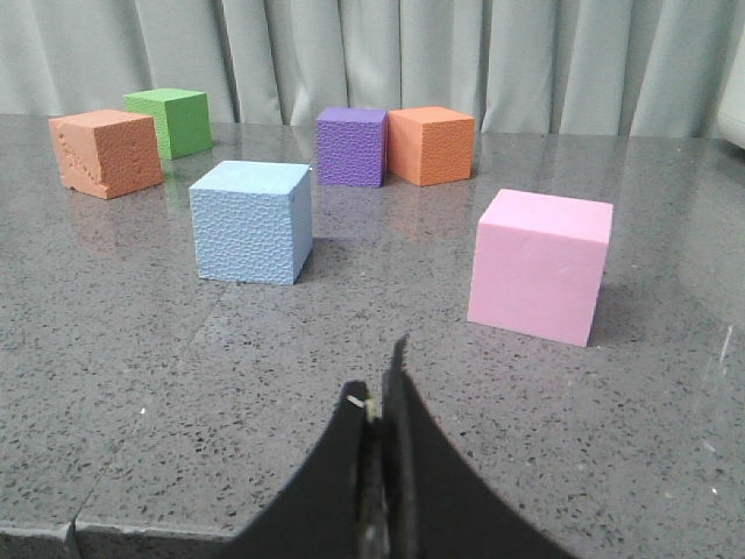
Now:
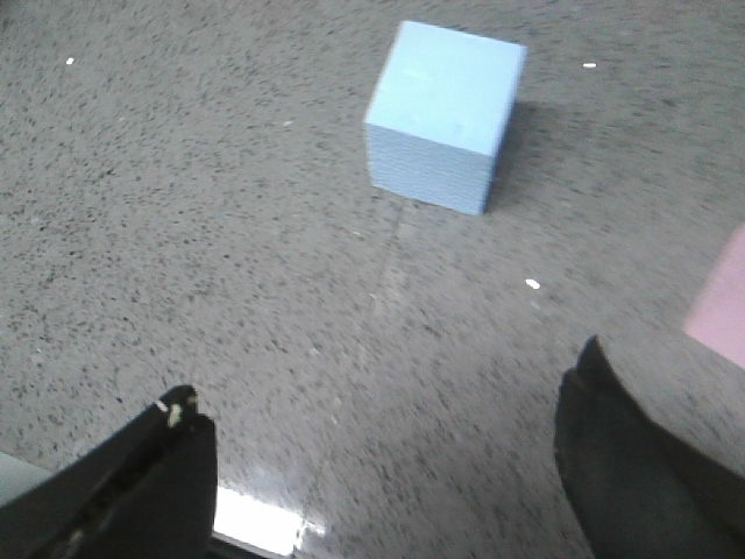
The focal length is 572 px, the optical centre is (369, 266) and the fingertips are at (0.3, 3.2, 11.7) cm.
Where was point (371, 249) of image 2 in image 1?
[196, 308]
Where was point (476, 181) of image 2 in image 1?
[284, 234]
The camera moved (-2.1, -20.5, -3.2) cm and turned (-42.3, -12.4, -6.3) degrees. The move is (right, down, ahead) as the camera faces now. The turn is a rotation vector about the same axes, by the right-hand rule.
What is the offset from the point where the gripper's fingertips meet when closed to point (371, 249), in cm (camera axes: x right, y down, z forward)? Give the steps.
Match in image 1: (196, 308)
Lens distortion: small
With the camera's turn undone = (196, 308) rotated by (42.3, 12.4, 6.3) degrees = (326, -192)
Parallax in y = -192 − 249 = -441 px
Pixels from centre = -192 − 266 = -458 px
Depth = (focal length × move down − pixels from centre × move ahead) / parallax = (572 × (-20.5) − (-458) × (-3.2)) / (-441) = (-11726 − 1465.6) / (-441) = -13191.6 / (-441) = 29.9 cm
Right of the camera = (x − centre x) × depth / focal length = (371 − 369) × 29.9 / 572 = 0.1 cm
Down from the camera = (y − centre y) × depth / focal length = (249 − 266) × 29.9 / 572 = -0.9 cm
From the fingertips = (right, down, depth) − fingertips = (0.1, -0.9, 29.9) − (0.3, 3.2, 11.7) = (-0.2, -4.1, 18.2) cm
Would closing now pinch that exact spot? no
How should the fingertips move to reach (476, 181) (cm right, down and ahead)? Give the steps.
Match in image 1: (284, 234)
Lens distortion: small
With the camera's turn undone = (284, 234) rotated by (42.3, 12.4, 6.3) degrees = (443, -321)
Parallax in y = -321 − 181 = -502 px
Pixels from centre = -321 − 266 = -587 px
Depth = (focal length × move down − pixels from centre × move ahead) / parallax = (572 × (-20.5) − (-587) × (-3.2)) / (-502) = (-11726 − 1878.4) / (-502) = -13604.4 / (-502) = 27.1 cm
Right of the camera = (x − centre x) × depth / focal length = (476 − 369) × 27.1 / 572 = 5.1 cm
Down from the camera = (y − centre y) × depth / focal length = (181 − 266) × 27.1 / 572 = -4.0 cm
From the fingertips = (right, down, depth) − fingertips = (5.1, -4.0, 27.1) − (0.3, 3.2, 11.7) = (4.8, -7.2, 15.4) cm
Would closing now pinch that exact spot? no
